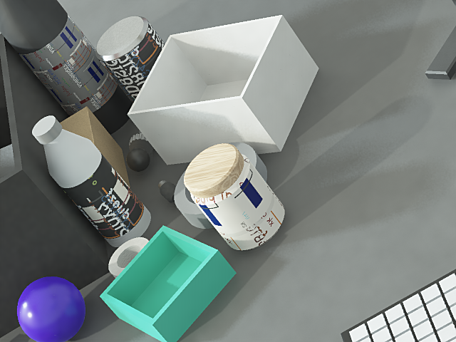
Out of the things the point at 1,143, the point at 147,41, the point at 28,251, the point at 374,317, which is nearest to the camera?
the point at 374,317

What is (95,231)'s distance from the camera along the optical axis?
1.830m

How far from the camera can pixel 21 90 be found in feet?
6.162

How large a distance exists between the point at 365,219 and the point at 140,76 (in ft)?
1.328

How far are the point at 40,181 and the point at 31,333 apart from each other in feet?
0.533

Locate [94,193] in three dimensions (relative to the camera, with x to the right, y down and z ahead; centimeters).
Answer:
(-14.5, 2.4, 176.9)

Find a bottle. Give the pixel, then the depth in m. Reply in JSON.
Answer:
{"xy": [92, 183], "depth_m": 1.763}

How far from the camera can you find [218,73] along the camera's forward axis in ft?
6.318

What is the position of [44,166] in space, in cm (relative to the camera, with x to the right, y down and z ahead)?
(-20.2, -0.5, 178.9)

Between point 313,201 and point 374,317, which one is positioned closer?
point 374,317

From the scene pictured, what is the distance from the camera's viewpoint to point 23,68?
194.2 cm

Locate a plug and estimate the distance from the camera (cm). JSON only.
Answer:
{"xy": [167, 190], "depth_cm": 181.6}

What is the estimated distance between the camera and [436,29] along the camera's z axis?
5.871ft

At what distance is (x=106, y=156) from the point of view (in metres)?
1.870

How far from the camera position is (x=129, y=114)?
6.025ft

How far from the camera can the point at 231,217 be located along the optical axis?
1657 mm

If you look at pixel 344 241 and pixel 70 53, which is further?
pixel 70 53

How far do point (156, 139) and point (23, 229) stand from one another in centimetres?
20.1

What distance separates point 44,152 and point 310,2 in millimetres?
383
